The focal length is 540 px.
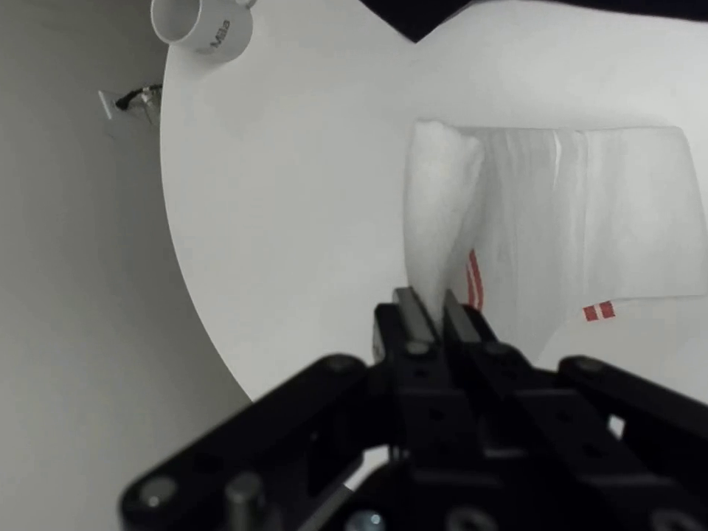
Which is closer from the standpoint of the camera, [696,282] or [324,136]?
[696,282]

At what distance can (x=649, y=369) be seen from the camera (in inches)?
20.82

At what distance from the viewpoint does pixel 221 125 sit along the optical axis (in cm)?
75.2

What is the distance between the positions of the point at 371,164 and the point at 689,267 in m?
0.337

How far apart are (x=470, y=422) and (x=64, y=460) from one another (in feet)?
2.955

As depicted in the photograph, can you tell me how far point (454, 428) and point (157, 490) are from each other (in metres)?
0.051

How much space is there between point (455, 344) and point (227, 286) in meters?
0.663

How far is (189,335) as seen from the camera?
109.3 centimetres

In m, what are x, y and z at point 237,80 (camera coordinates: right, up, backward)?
(-0.159, 0.253, -0.731)

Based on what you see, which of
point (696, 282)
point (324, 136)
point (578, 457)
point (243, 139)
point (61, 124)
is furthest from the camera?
point (61, 124)

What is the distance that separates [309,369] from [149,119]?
4.170ft

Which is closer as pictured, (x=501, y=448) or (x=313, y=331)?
(x=501, y=448)

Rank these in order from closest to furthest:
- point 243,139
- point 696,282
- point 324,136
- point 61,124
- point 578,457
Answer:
point 578,457, point 696,282, point 324,136, point 243,139, point 61,124

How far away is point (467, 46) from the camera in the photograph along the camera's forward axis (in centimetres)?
58.0

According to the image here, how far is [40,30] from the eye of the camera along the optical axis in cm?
109.2

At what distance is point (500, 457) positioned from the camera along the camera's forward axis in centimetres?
10.1

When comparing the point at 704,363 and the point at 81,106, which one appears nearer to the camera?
the point at 704,363

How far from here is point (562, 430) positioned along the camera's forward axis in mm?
97

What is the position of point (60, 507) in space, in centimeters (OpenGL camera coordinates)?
(-44.0, -36.4, -78.8)

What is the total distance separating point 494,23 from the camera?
56.5 cm

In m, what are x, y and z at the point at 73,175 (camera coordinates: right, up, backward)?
(-0.546, 0.175, -1.025)

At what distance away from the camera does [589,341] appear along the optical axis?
21.71 inches

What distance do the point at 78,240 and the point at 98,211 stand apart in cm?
8.3
